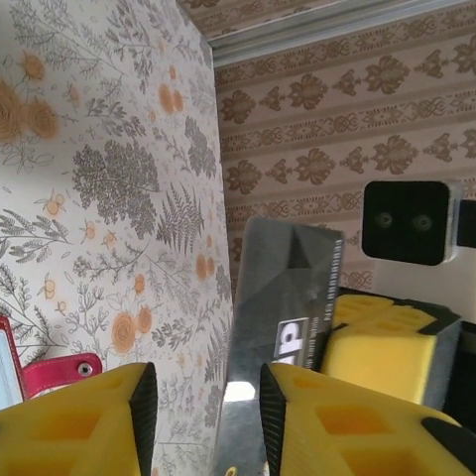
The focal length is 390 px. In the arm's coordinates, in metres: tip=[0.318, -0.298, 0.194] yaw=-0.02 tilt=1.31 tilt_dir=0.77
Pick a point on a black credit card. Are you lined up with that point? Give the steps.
Black credit card: at (279, 316)
Going straight down, the gripper lands: left of the picture
Gap right in the picture ≈ 0.022 m
Gap up in the picture ≈ 0.016 m
Picture right, in the arm's axes = (cos(yaw), sin(yaw)) = (cos(-0.02), sin(-0.02)) = (1.000, -0.020)
Picture up, in the arm's axes = (-sin(yaw), cos(yaw)) = (0.020, 1.000)
Move = gap right * picture right + gap up * picture up = 0.022 * (1.000, -0.020) + 0.016 * (0.020, 1.000) = (0.022, 0.016) m
Target = tip + move = (0.318, -0.298) + (0.022, 0.016) = (0.340, -0.282) m
Distance to move = sqrt(0.022^2 + 0.016^2) = 0.027 m
Lined up (within 0.02 m)? 0.027 >= 0.02, so no
